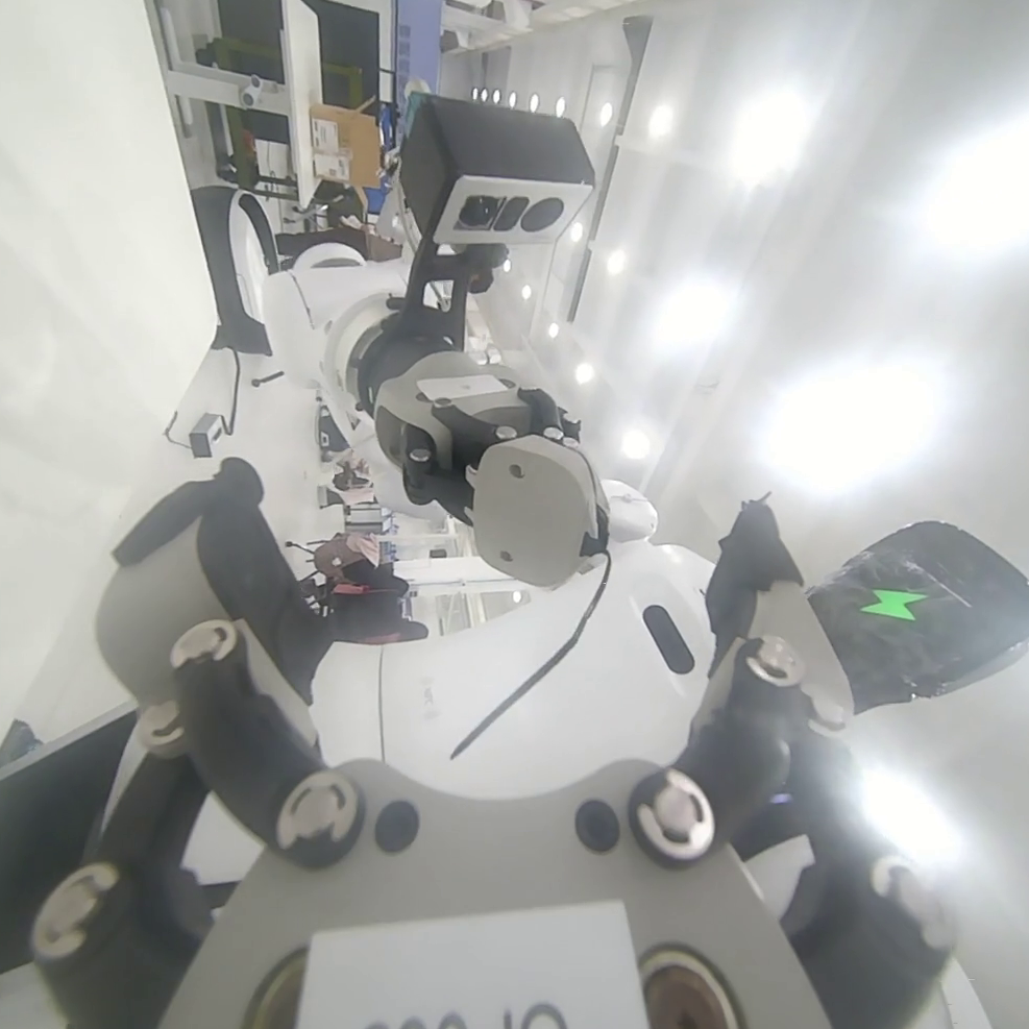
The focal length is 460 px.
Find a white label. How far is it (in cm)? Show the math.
Location: (550, 978)
Edges: (305, 975), (637, 975)
Apparent span = 637 - 305 = 332 px
Physical span ~ 3.3 cm
Distance from the camera = focal length * physical span / apparent span = 460 * 3.3 / 332 = 4.6 cm
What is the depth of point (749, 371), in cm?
442.8
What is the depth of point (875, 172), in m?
3.422
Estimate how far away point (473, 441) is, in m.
0.183
